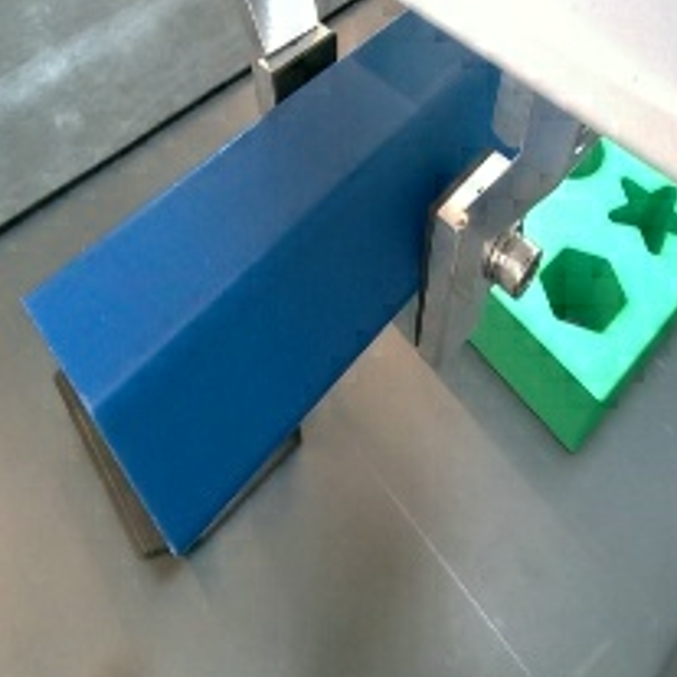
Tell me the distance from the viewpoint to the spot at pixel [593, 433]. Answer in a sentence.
The z-distance from the camera to the spot at pixel [593, 433] is 0.324 metres.

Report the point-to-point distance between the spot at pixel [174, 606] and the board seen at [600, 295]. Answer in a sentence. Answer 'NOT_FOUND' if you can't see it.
The direct distance between the spot at pixel [174, 606] and the board seen at [600, 295] works out to 0.304 metres.

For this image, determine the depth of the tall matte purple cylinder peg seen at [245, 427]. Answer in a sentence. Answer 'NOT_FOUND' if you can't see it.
NOT_FOUND

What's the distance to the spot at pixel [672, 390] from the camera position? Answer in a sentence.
Relative to the camera, the spot at pixel [672, 390] sits at a depth of 0.334 metres.

